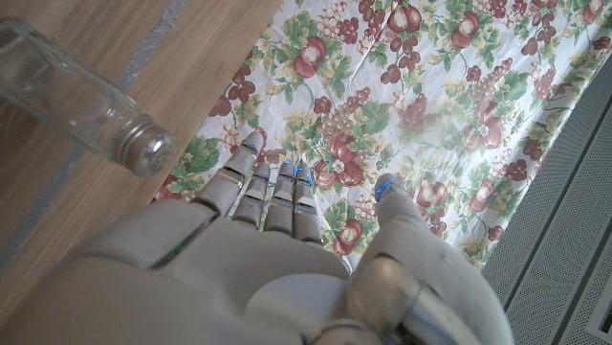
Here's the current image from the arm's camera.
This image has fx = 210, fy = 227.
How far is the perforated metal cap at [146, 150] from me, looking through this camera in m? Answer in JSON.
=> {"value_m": 0.13}
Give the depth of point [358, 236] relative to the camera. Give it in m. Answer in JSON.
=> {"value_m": 0.56}
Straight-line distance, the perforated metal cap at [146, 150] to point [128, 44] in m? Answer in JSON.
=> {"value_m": 0.13}
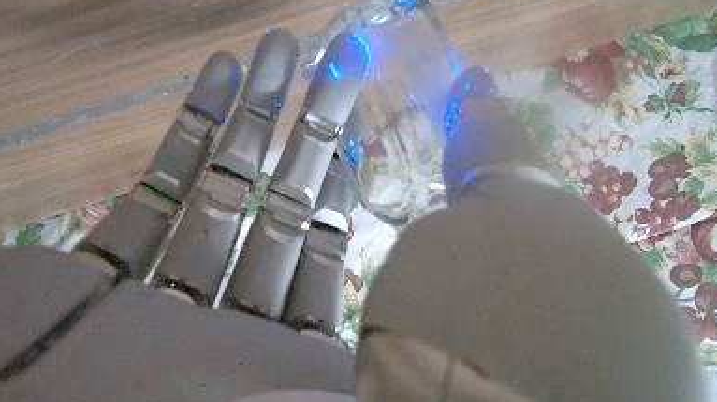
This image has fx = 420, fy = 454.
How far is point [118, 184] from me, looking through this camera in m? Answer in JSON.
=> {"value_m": 0.42}
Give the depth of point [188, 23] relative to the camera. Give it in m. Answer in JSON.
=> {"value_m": 0.19}
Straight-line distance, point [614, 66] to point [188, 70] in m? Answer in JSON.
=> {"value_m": 0.53}
